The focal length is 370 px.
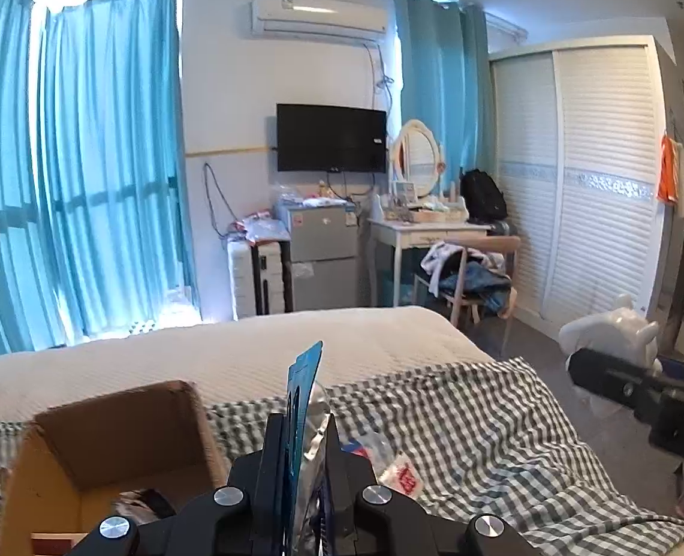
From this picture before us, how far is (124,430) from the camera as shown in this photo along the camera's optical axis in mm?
346

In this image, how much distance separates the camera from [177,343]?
0.643 m

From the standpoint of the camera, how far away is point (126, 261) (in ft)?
6.579

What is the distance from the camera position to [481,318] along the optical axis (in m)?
2.457

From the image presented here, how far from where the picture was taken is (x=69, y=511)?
0.288 meters

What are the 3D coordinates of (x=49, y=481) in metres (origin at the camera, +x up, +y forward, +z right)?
(-0.227, 0.277, -0.337)

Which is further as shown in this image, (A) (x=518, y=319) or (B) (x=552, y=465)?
(A) (x=518, y=319)

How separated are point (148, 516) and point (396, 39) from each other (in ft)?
8.923

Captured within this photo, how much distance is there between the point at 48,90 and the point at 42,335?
1494 millimetres

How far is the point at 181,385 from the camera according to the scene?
364 millimetres

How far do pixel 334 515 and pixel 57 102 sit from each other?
253.0 centimetres

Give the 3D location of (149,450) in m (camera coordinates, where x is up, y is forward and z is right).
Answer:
(-0.204, 0.365, -0.230)

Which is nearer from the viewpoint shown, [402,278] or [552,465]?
[552,465]

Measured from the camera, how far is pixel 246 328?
2.320 ft

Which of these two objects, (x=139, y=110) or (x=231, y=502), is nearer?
(x=231, y=502)

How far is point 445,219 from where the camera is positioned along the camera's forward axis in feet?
7.524

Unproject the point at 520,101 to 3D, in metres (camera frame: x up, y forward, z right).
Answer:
(1.318, 2.257, 1.320)

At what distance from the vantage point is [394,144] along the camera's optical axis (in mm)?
2276

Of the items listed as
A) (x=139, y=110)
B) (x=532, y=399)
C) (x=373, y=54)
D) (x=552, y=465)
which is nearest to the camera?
(x=552, y=465)

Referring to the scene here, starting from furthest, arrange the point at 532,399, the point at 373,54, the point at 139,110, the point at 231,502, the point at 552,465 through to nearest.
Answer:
1. the point at 373,54
2. the point at 139,110
3. the point at 532,399
4. the point at 552,465
5. the point at 231,502

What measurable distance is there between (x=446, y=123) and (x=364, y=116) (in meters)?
0.666

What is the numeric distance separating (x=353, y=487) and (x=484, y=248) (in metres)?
1.791

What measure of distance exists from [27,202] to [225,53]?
4.673 ft
